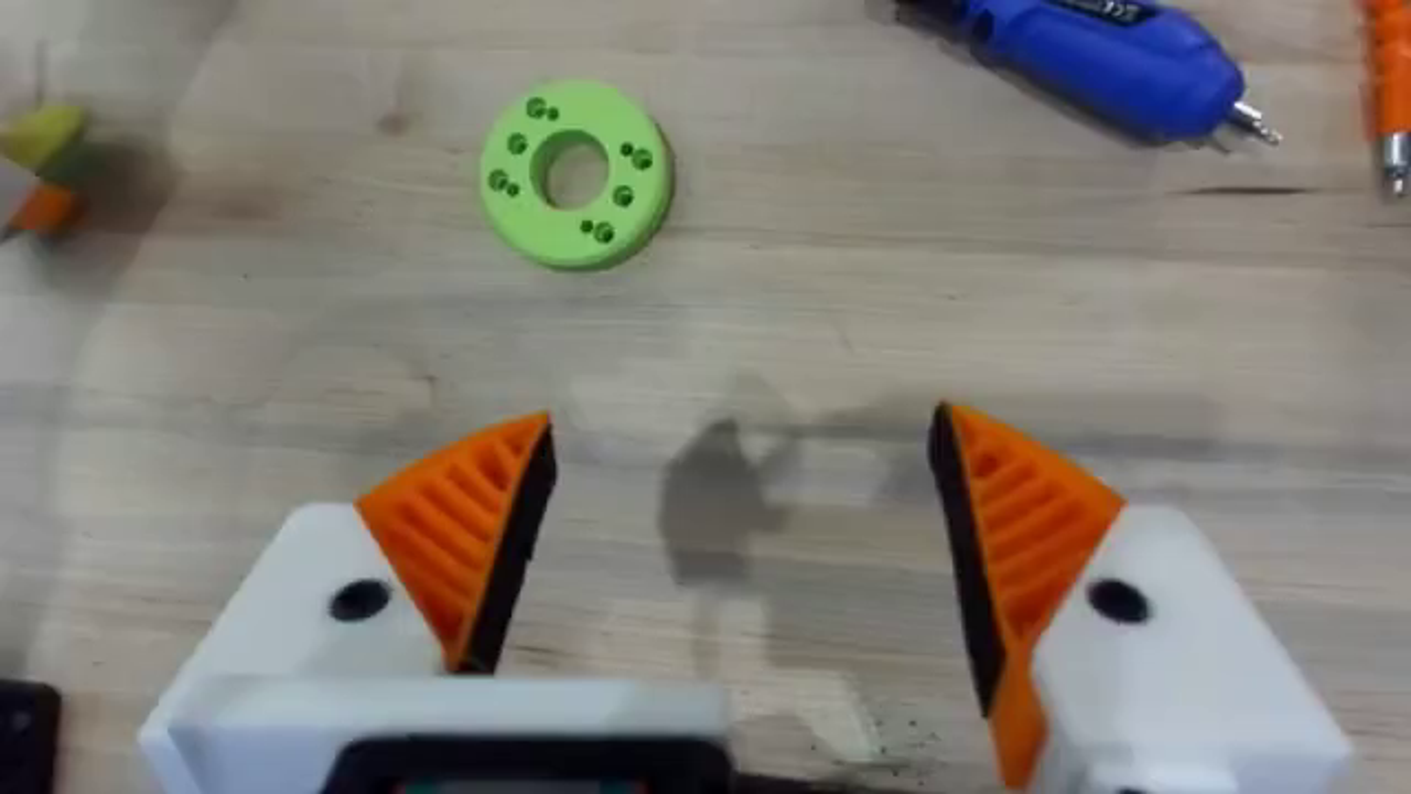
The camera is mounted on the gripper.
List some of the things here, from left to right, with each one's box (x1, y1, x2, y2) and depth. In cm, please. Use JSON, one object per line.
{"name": "yellow and orange object", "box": [0, 106, 86, 234], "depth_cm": 39.8}
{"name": "green plastic ring", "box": [478, 79, 672, 271], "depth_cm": 38.7}
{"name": "blue electric screwdriver", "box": [904, 0, 1281, 146], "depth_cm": 33.1}

